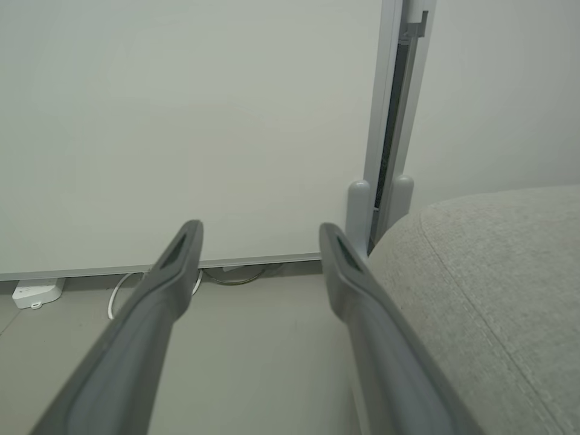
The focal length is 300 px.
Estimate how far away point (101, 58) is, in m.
0.42
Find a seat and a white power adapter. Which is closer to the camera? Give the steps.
Seat: pixel (531, 290), depth ≈ 17.0 cm
White power adapter: pixel (36, 293), depth ≈ 64.2 cm
Comparison: 17.0 < 64.2
Closer to the camera: seat
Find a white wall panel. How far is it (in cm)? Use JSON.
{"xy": [121, 120], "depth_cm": 46.8}
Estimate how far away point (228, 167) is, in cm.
51.8
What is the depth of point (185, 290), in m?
0.09
